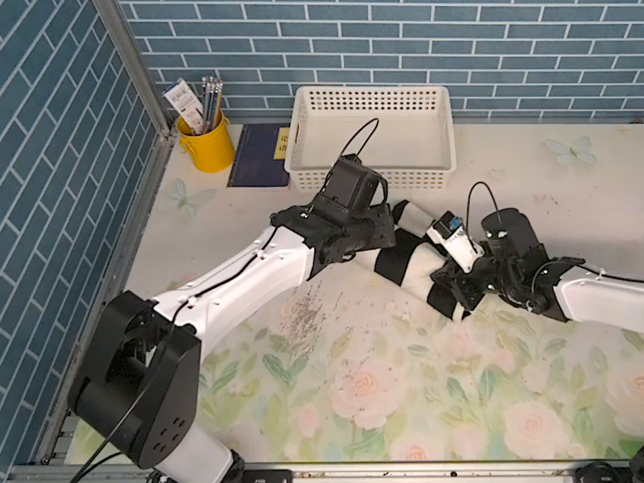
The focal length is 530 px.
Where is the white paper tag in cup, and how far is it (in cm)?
(181, 97), 105.4 cm
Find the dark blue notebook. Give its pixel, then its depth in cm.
(254, 163), 113.8 cm
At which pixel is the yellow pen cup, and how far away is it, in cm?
(211, 150), 107.9 cm
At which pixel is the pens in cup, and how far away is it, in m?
(213, 87), 1.047 m
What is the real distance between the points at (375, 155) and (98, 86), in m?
0.561
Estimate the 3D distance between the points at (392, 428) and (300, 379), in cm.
16.7
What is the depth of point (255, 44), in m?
1.111
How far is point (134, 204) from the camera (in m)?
1.142
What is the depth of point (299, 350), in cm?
89.0
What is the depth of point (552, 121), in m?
1.271
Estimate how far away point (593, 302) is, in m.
0.616
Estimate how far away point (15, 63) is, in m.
0.784
